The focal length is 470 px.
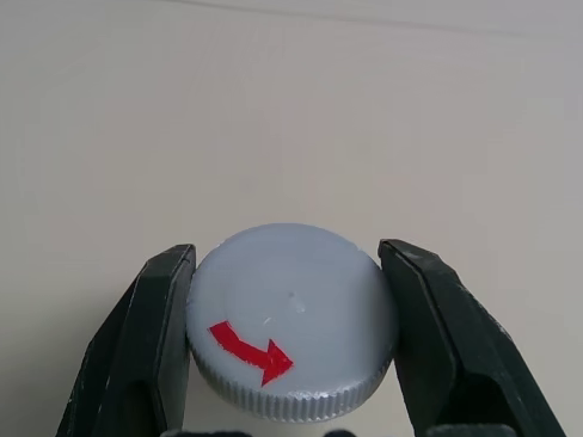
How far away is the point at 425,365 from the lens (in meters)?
0.095

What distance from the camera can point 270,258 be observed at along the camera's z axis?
119 mm

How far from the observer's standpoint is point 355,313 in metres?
0.111

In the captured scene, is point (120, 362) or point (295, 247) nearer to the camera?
point (120, 362)

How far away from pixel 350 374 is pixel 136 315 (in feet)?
0.152

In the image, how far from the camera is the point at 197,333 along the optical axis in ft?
0.345

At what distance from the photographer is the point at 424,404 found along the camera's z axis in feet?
0.312

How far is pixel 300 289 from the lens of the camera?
0.113 meters

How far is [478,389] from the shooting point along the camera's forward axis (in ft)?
0.268

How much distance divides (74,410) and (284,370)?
0.143ft

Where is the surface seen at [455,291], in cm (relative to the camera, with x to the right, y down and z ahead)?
(3.4, 1.5, 10.0)

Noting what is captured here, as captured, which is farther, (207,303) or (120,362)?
(207,303)

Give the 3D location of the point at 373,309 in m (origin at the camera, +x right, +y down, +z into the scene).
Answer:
(0.019, 0.022, 0.113)

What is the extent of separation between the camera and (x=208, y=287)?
11.3 cm

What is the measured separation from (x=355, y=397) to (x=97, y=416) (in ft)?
0.173

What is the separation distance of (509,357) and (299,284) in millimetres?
48

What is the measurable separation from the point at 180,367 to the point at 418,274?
0.181ft

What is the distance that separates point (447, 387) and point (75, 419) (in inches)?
2.47

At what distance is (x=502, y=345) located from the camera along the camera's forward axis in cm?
8.6

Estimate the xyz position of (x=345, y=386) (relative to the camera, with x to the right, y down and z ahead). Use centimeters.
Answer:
(1.1, 3.5, 9.9)
